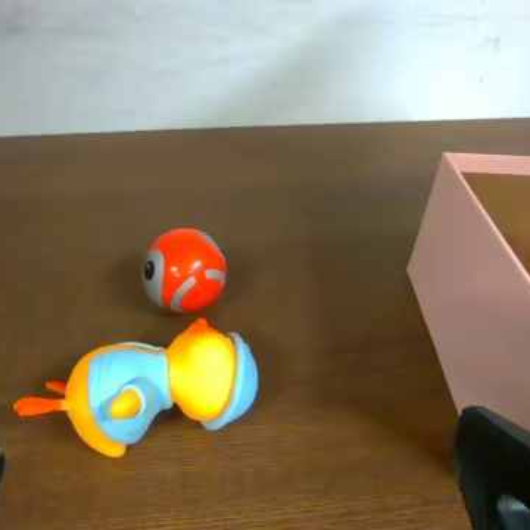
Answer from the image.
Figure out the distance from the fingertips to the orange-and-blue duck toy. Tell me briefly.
Something like 151 millimeters.
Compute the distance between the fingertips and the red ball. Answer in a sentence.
The red ball is 220 millimeters away.
